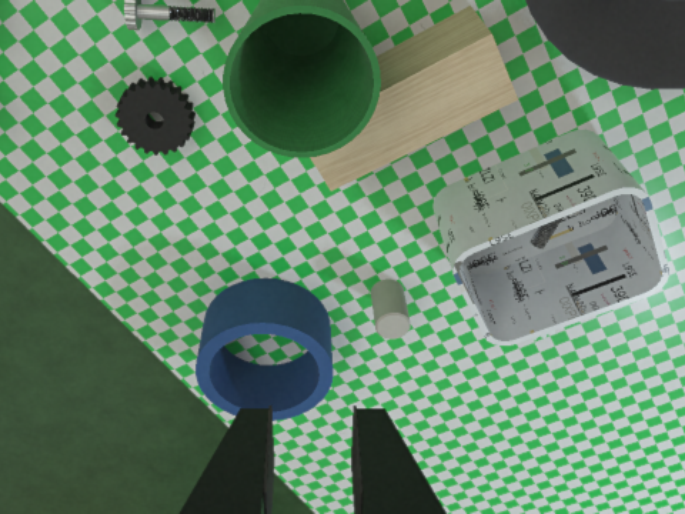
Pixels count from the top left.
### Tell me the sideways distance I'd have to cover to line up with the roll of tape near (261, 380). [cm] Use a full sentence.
The lateral offset of the roll of tape near (261, 380) from the gripper fingertips is 3.4 centimeters left.

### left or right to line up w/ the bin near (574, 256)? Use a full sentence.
Relative to the end effector, the bin near (574, 256) falls on the right.

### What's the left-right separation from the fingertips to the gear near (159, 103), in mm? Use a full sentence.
The lateral shift required before the jaws line up with the gear near (159, 103) is 87 millimeters left.

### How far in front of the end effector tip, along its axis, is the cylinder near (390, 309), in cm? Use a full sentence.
In the gripper's forward direction, the gap from the tips to the cylinder near (390, 309) measures 25.7 centimeters.

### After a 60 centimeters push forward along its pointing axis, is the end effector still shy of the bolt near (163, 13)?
no

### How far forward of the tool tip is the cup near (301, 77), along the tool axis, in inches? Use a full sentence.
Measured along the approach axis, the fingertips are short of the cup near (301, 77) by 10.0 inches.

